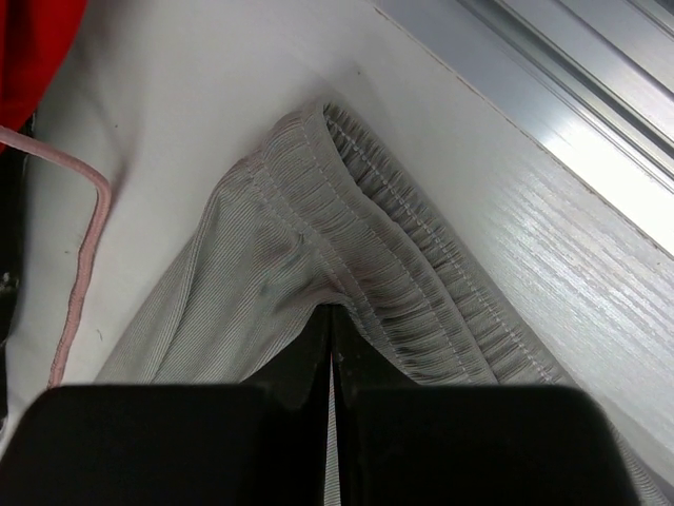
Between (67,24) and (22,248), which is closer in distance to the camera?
(67,24)

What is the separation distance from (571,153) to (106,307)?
0.194m

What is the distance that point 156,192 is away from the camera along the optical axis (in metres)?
0.163

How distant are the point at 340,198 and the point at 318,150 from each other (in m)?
0.017

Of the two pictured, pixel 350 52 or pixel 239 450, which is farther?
pixel 350 52

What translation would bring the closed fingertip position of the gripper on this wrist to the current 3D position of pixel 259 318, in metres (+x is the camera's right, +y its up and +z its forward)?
(-0.028, -0.005, 0.015)

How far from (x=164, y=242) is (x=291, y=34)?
94 millimetres

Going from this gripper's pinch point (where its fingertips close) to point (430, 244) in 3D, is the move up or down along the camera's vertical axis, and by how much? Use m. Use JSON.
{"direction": "up", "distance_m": 0.024}

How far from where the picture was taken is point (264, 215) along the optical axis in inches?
5.83

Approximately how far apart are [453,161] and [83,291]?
17.0 cm

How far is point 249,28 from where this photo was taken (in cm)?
13.5

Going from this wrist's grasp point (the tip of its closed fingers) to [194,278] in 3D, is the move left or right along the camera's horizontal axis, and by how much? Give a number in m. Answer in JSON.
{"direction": "left", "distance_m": 0.055}

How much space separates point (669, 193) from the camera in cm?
11.4

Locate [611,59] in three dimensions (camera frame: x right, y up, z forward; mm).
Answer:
(74, 52, 109)

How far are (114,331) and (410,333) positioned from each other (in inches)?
5.41

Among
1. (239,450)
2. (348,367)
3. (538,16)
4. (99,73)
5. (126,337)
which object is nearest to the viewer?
(239,450)

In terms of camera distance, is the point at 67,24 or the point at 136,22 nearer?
the point at 67,24

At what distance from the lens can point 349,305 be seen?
14.6 centimetres

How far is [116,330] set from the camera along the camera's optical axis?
18.9 cm

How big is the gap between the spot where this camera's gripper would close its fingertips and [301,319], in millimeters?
13

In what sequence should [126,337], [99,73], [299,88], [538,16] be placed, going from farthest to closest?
[126,337]
[99,73]
[299,88]
[538,16]

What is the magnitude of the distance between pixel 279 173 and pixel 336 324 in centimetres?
5.6

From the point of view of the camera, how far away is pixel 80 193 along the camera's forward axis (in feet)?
0.567

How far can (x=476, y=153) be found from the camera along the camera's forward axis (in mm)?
125

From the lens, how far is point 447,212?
132 mm

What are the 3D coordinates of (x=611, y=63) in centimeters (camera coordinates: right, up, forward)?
(7.4, 5.1, 11.0)

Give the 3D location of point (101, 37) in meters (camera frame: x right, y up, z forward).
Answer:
(-0.087, 0.081, 0.152)
